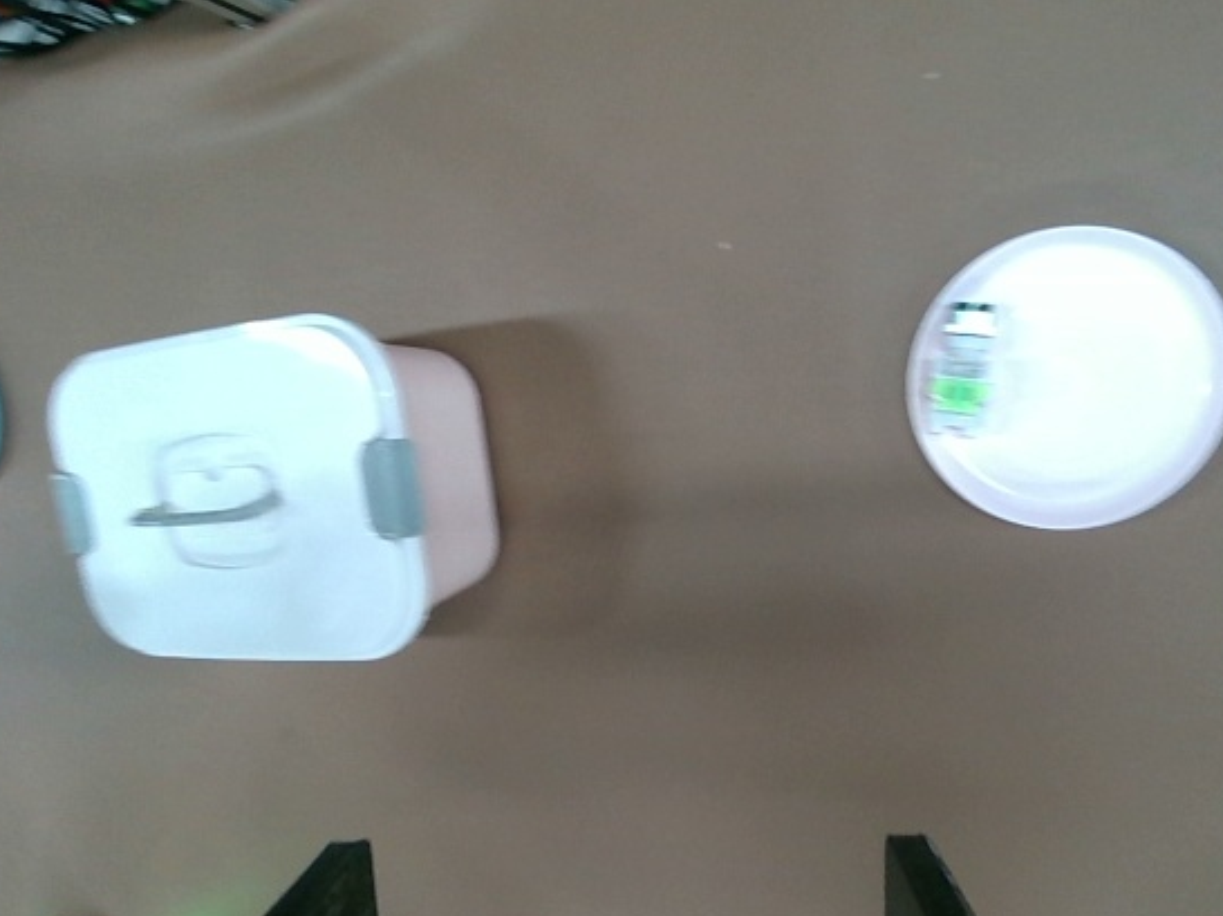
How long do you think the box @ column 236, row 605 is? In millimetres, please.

about 341 millimetres

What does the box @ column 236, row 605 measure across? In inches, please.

about 9.4 inches

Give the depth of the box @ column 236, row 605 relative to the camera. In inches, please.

about 25.1 inches

